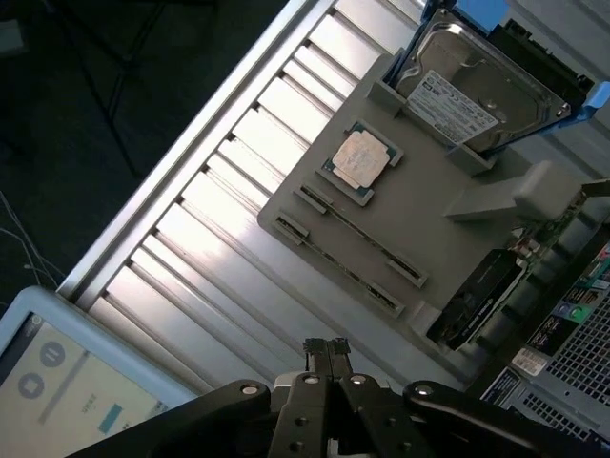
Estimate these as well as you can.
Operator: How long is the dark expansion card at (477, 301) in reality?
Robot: Best guess, 9.6 centimeters.
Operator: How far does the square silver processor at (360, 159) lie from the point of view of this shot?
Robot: Around 34.8 centimeters.
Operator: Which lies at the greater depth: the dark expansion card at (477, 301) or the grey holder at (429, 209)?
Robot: The grey holder is further away.
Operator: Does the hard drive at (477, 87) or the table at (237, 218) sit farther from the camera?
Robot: The table is farther.
